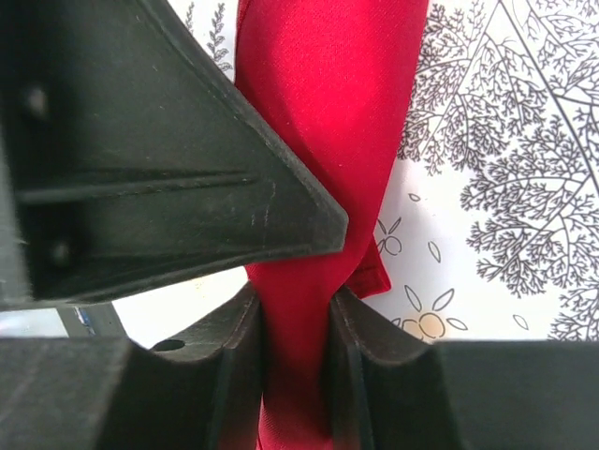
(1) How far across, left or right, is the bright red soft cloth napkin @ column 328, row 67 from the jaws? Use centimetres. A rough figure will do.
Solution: Laterally, the bright red soft cloth napkin @ column 328, row 67 lies away from the gripper tips by 1 centimeter to the right.
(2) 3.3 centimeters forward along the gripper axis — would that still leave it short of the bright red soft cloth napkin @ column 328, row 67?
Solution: nope
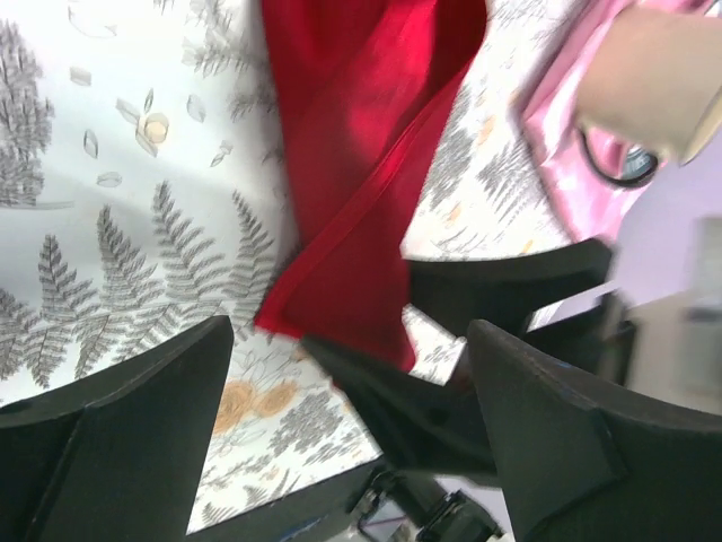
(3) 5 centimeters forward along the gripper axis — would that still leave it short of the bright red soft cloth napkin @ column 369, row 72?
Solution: yep
